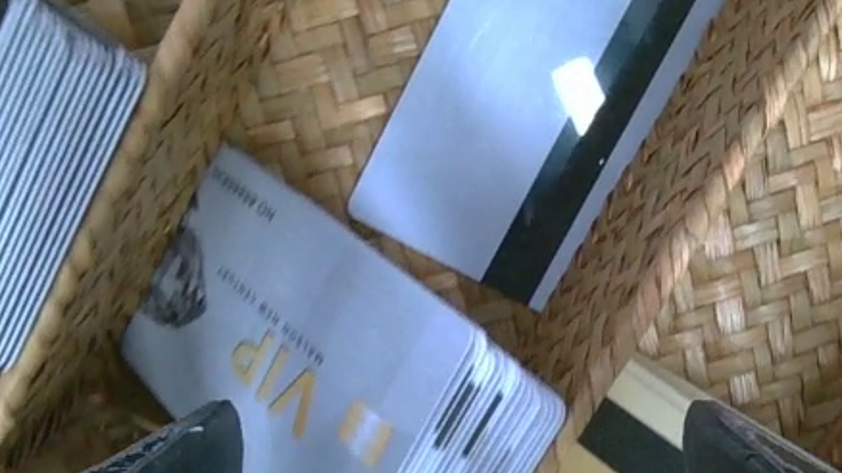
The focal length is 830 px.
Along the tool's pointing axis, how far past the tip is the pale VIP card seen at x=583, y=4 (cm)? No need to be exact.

9 cm forward.

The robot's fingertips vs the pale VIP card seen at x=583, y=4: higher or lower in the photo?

The robot's fingertips are lower in the photo.

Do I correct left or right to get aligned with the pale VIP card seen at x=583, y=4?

Should be right.

